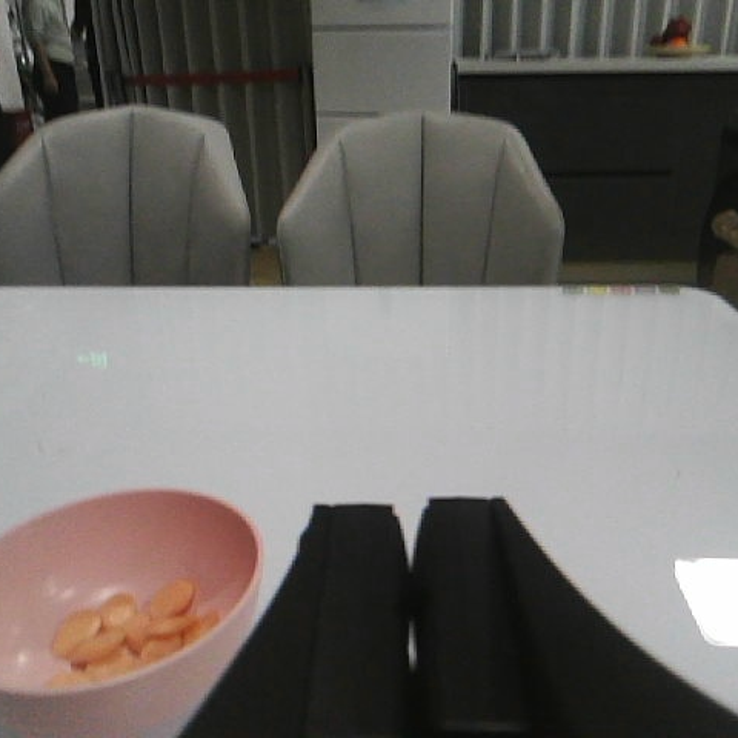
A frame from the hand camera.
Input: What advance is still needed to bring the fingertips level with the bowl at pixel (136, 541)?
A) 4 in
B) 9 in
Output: B) 9 in
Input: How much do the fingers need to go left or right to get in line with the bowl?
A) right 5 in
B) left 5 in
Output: B) left 5 in
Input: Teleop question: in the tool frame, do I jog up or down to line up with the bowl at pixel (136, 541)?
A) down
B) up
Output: A) down
